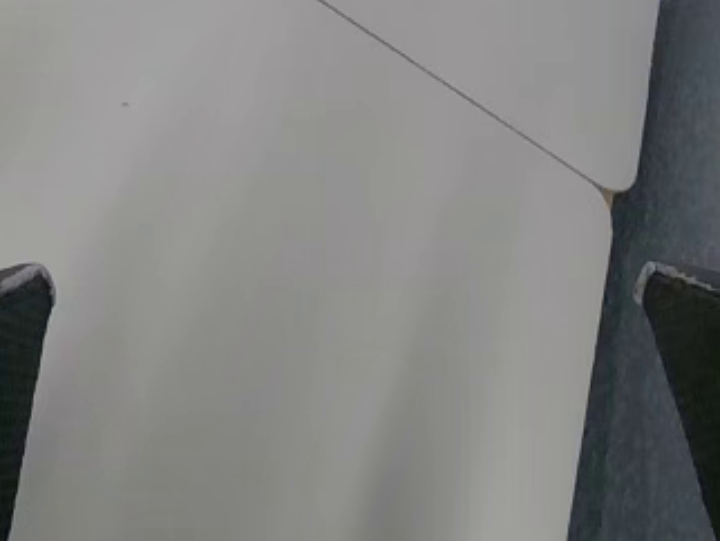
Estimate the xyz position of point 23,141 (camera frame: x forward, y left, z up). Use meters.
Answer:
(0.208, 0.084, 0.032)

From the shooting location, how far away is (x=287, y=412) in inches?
8.92

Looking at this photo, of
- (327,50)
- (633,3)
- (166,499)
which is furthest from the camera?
(633,3)

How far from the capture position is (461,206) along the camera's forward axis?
0.282 m

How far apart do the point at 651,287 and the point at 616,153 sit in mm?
235

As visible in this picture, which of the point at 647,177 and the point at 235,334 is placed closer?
the point at 235,334

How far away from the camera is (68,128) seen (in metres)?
0.216

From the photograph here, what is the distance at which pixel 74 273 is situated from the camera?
20.7 cm

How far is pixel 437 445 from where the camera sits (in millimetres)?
247

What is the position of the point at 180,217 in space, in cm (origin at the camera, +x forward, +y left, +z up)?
(22.7, 4.8, 1.4)

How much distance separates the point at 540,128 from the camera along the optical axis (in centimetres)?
31.3

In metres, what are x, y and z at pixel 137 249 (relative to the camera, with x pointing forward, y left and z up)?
(0.218, 0.057, 0.005)

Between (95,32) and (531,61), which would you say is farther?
(531,61)

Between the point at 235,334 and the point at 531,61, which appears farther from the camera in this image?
the point at 531,61

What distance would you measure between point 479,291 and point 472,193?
34 mm

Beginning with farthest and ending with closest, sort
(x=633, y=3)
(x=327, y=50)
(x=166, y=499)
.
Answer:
1. (x=633, y=3)
2. (x=327, y=50)
3. (x=166, y=499)

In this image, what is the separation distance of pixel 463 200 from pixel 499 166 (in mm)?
23

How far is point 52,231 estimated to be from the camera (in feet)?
0.676

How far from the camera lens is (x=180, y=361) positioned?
0.215m

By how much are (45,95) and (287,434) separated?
4.19 inches

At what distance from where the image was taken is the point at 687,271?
0.100 metres

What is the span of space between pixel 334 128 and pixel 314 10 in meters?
0.043

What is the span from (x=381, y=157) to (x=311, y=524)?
0.367 ft
